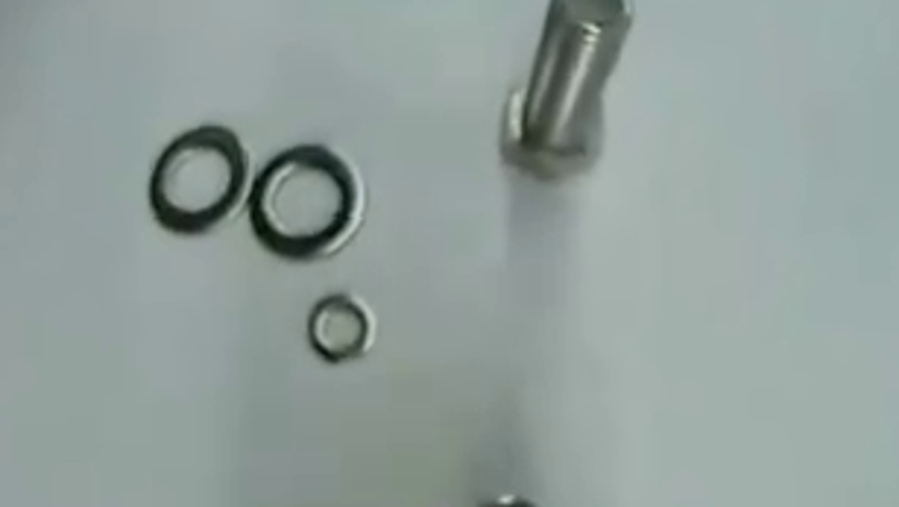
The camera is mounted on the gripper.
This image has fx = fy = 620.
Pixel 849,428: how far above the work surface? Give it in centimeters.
Approx. 0.0cm
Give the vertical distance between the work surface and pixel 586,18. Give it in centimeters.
Approx. 6.4cm
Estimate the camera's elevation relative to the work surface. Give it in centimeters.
Approx. 16.7cm
